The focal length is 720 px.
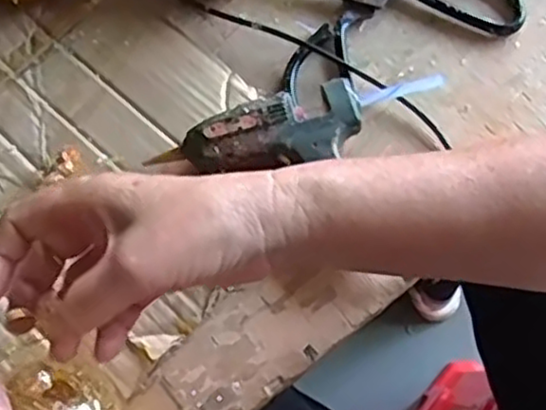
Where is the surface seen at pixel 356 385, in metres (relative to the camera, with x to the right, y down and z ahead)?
(0.146, 0.310, 1.245)

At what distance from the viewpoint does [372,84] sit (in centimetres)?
48.4

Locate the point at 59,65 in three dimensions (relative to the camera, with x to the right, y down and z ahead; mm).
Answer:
(-149, -98, 516)

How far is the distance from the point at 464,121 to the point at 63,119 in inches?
10.71

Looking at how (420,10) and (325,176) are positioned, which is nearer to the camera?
(325,176)

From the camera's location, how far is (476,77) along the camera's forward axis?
0.487 m

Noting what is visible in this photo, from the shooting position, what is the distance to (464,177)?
0.321 metres

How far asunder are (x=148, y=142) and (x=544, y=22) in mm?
291

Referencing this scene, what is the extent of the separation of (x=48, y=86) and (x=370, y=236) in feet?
0.955

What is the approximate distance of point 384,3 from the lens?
0.507 metres

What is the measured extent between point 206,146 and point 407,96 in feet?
0.464

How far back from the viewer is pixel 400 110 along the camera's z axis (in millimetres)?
477

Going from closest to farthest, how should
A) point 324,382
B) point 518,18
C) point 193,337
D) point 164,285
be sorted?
1. point 164,285
2. point 193,337
3. point 518,18
4. point 324,382

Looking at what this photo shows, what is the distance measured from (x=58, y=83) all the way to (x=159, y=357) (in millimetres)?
208

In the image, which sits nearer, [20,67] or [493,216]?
[493,216]

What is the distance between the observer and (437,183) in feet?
1.047

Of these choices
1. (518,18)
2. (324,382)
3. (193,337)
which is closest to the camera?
(193,337)

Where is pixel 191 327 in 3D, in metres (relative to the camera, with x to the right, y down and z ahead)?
(-0.048, 0.074, 0.443)

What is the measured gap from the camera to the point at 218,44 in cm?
51.9

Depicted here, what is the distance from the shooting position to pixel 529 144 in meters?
0.324

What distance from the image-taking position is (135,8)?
1.734 ft

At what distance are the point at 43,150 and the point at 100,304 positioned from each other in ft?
0.726

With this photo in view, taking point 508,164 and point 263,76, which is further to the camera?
point 263,76
